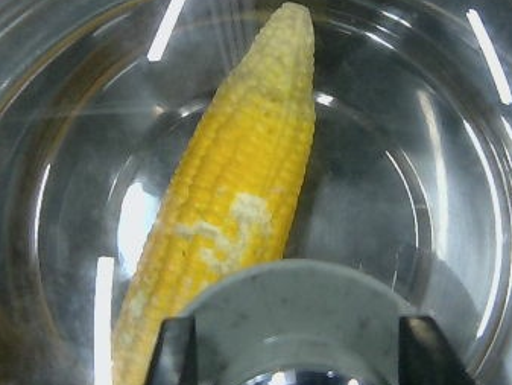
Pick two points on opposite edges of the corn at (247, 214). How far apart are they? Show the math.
Actual span: about 4.5 cm
Endpoints: (171, 182), (290, 233)
Span in pixels = sqrt((290 - 171)^2 + (233 - 182)^2) = 129 px
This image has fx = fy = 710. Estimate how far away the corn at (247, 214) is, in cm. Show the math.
Depth = focal length * actual span / span in pixels = 710 * 4.5 / 129 = 24.8 cm
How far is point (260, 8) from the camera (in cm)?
24.6
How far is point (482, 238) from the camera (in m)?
0.28
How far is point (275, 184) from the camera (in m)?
0.24
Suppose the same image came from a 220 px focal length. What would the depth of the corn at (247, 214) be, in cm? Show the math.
Depth = focal length * actual span / span in pixels = 220 * 4.5 / 129 = 7.7 cm
